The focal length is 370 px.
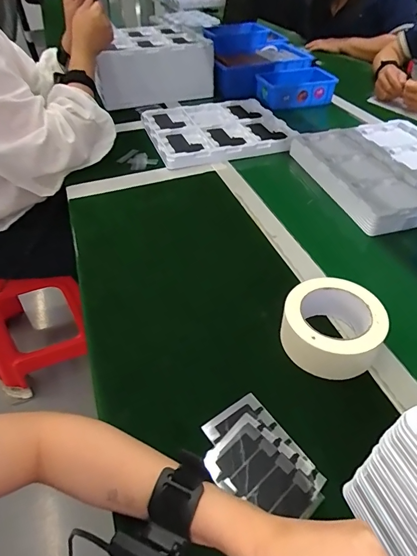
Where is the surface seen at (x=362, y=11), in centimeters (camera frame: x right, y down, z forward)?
(56.1, -96.9, 135.4)

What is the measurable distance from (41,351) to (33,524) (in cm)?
44.7

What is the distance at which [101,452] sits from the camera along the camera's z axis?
31.0 centimetres

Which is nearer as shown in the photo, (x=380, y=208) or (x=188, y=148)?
(x=380, y=208)

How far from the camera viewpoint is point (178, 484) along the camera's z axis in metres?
0.28

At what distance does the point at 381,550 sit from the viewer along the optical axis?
224 millimetres

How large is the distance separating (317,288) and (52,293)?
1.27 metres

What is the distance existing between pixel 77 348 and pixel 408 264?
94.8 centimetres

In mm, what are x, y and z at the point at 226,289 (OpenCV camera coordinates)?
(26, 16, 531)

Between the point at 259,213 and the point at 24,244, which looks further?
the point at 24,244

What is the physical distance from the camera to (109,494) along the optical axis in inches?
11.72

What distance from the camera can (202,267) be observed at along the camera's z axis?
563mm

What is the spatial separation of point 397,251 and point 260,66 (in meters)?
0.73

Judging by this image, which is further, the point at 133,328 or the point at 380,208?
the point at 380,208

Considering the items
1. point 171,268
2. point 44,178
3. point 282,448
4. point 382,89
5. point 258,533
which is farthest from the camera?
point 382,89

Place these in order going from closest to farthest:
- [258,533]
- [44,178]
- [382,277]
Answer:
1. [258,533]
2. [382,277]
3. [44,178]

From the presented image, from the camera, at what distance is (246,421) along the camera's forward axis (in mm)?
376

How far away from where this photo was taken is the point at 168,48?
102.3cm

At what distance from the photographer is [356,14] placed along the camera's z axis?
4.585 feet

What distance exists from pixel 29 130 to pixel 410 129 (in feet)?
2.62

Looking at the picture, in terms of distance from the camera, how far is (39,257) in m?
0.86

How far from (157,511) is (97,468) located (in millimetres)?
60

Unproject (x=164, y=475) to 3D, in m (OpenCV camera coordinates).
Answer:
(-0.033, 0.150, 0.283)
